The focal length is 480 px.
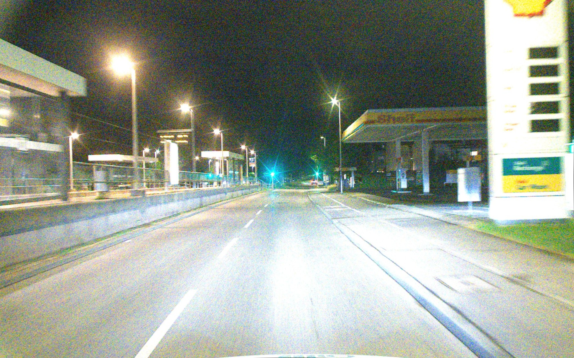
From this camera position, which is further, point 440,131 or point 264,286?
point 440,131

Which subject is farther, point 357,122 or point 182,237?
point 357,122

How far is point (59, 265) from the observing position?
402 inches

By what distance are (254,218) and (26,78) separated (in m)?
11.5

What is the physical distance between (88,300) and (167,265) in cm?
252

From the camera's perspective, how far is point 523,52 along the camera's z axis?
36.9 ft

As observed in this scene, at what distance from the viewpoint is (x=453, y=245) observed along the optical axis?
951 cm

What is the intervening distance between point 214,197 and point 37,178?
1339 inches

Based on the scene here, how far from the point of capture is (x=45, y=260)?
9121mm

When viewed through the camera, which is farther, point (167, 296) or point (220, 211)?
point (220, 211)

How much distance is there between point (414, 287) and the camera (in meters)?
6.43

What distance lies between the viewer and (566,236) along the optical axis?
9.37 metres

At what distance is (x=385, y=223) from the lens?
14450 millimetres

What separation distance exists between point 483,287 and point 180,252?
6.49 m

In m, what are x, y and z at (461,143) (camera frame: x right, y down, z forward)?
(20.94, -3.91, 59.47)

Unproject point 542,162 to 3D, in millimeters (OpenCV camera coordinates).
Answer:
(5840, -314, 11252)

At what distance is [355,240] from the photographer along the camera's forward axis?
11529 millimetres

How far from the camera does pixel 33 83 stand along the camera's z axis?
31.5 feet

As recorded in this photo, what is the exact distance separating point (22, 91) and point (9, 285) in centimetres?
380

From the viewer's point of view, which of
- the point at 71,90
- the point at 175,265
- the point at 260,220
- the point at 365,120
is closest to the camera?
the point at 175,265

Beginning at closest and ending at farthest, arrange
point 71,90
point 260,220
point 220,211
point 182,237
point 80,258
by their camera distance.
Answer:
point 80,258 → point 71,90 → point 182,237 → point 260,220 → point 220,211

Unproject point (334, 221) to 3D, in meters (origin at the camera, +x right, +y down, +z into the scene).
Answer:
(1.49, 1.50, 16.62)

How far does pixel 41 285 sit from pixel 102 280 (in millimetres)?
857
